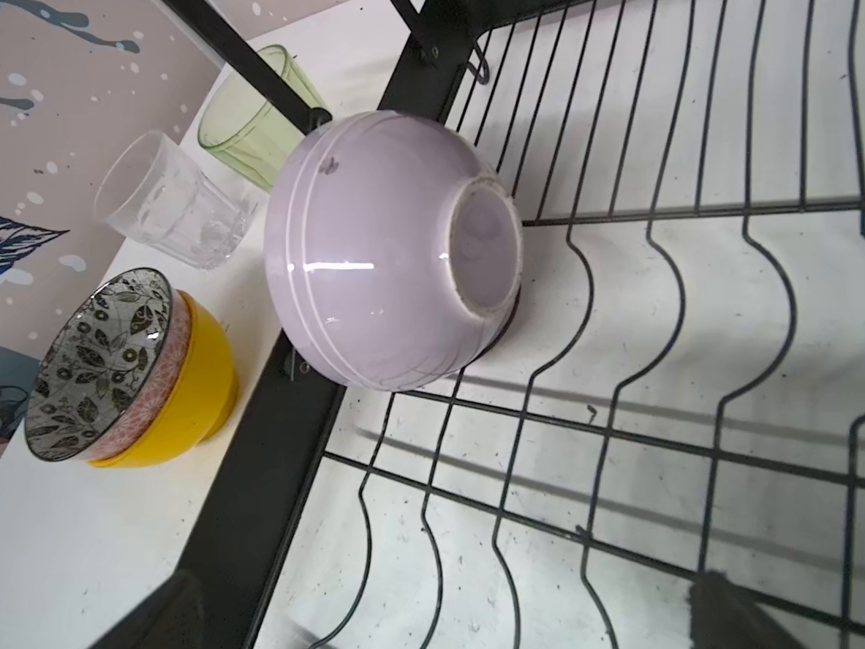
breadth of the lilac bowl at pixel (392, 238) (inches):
3.8
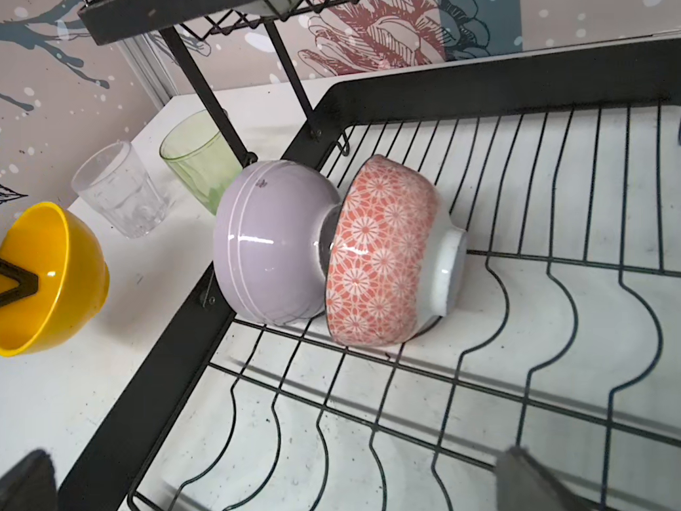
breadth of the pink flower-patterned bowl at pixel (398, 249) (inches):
2.9
